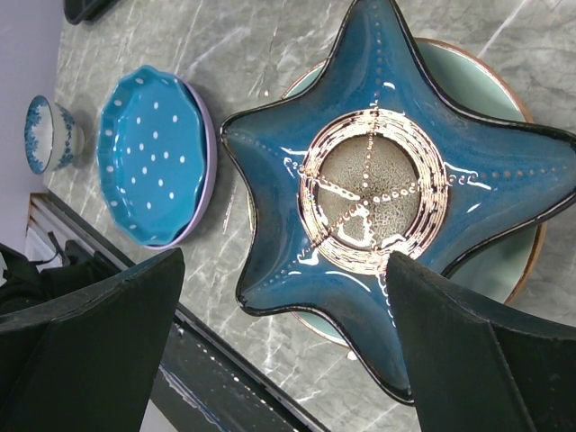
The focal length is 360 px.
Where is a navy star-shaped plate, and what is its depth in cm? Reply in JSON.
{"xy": [481, 179], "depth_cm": 18.0}
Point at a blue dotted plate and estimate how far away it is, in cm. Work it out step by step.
Position in the image: (150, 139)
Edge pixels: (145, 66), (157, 245)
Span in the image = sqrt((157 - 145)^2 + (245 - 66)^2) = 179 px
Physical span ≈ 19.5 cm
Depth = focal length * physical span / span in the image = 360 * 19.5 / 179 = 39.2 cm
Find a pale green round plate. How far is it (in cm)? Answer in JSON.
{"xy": [497, 272], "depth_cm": 18.1}
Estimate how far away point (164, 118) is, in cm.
38.9
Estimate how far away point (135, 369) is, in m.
0.106
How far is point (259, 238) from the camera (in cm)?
25.1
